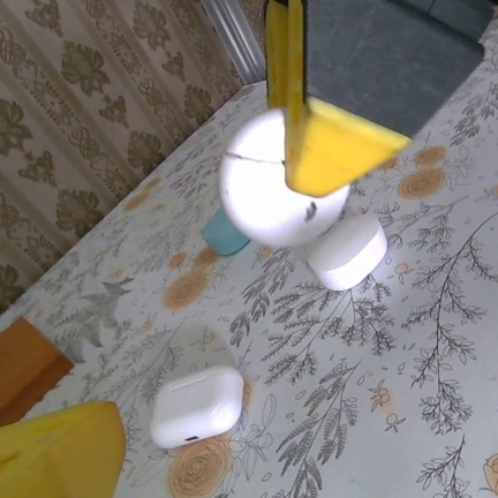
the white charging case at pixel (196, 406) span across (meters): 0.04
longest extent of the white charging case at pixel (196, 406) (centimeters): 6
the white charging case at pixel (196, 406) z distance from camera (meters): 0.26
